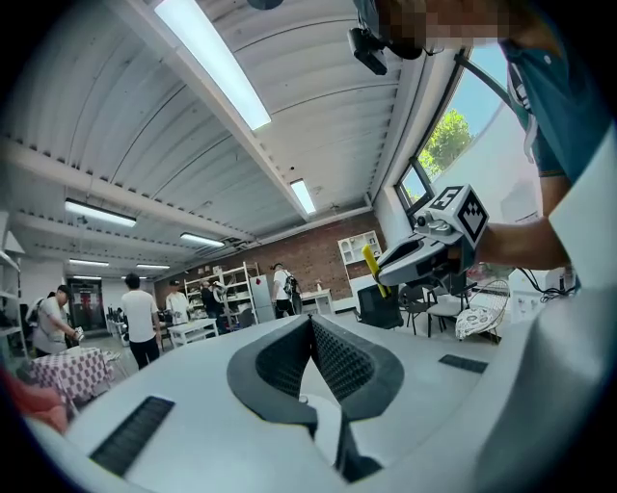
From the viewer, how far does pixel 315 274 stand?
16.403ft

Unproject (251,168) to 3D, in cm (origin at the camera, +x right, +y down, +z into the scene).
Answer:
(-107.0, -138.1, 235.2)

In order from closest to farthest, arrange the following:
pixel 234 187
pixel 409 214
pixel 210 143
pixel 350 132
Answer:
pixel 210 143 < pixel 350 132 < pixel 234 187 < pixel 409 214

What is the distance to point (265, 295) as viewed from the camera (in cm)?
450.0

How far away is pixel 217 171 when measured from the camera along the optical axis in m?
2.13

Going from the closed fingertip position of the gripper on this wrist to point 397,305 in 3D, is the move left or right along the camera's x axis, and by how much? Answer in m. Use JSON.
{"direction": "right", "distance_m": 1.252}

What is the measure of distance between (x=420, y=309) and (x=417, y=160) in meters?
2.90

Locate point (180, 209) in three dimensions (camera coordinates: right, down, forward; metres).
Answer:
(-2.957, -0.792, 2.625)

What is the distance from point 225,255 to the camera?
18.642 ft

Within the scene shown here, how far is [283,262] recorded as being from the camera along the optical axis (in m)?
5.26

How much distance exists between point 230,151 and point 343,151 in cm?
203.6

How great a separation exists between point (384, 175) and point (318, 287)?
153.32 inches

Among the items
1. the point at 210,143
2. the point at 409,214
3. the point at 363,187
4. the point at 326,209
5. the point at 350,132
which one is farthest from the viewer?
the point at 326,209

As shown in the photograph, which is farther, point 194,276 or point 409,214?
point 194,276

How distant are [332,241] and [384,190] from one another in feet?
7.73

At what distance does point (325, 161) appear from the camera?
8.853 feet

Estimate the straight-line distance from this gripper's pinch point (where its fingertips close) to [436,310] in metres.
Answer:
2.62

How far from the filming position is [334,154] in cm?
255.7

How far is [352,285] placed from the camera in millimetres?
4344

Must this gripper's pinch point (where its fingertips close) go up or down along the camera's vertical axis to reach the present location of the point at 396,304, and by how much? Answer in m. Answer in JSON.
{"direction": "down", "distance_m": 0.823}

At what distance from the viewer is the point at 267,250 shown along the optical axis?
17.760 ft

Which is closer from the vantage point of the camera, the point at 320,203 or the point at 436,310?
the point at 436,310

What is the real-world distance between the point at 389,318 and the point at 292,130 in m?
3.12

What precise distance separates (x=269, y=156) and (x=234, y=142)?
63.1 cm

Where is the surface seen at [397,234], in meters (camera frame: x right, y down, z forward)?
(2.437, -0.265, 3.686)

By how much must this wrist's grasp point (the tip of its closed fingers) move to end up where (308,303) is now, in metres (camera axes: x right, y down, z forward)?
(-0.084, 2.068, 4.790)
